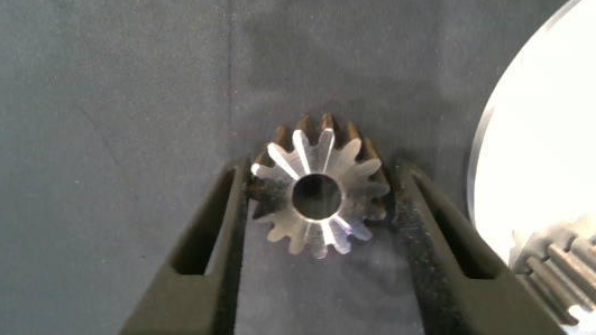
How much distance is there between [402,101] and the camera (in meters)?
0.12

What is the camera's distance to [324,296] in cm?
14.8

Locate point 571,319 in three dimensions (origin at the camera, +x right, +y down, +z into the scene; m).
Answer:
(0.081, 0.045, 0.107)

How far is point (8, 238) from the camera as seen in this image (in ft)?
0.49

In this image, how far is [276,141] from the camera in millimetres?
112

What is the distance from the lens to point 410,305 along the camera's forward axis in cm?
14.7

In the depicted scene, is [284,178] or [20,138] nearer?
[284,178]

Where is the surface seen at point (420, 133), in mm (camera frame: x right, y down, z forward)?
(41, -11, 124)

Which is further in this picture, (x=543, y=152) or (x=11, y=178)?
(x=11, y=178)

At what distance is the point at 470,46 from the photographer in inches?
4.52

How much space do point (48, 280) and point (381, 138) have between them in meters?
0.15

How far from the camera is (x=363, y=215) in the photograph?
0.11 meters

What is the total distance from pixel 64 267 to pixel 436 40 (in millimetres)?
169

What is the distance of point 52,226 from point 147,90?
74mm

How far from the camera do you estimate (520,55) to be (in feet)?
0.37

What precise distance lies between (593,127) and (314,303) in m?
0.12
